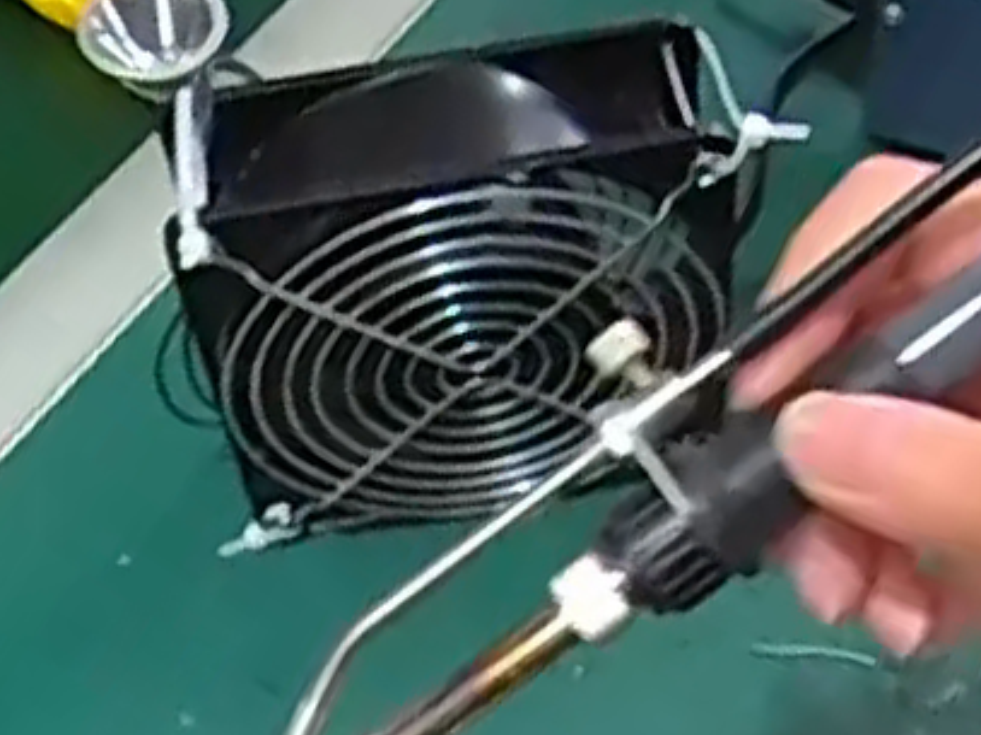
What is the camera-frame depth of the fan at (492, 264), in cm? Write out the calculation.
Edges: (162, 135), (806, 135)
True size across the line of sight ≈ 15.4 cm
Size in the image = 806 − 162 = 644 px
Focal length ≈ 1710 px
Distance from the camera = focal length × true size / size in the image = 1710 × 15.4 / 644 = 40.9 cm
